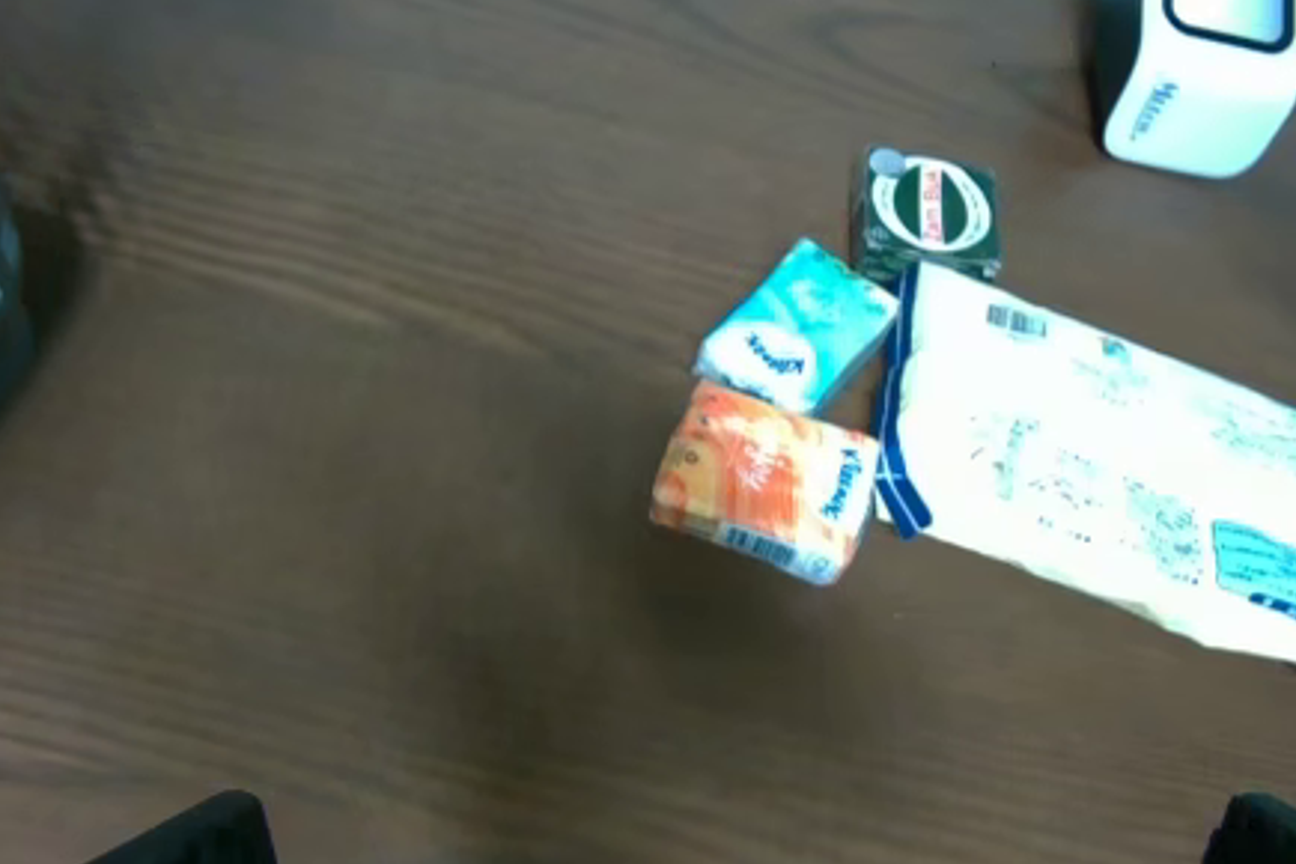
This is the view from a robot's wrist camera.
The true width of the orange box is 3.0 in.
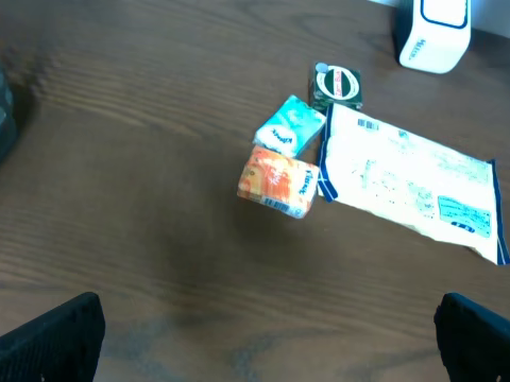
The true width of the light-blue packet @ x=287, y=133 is 1.9 in.
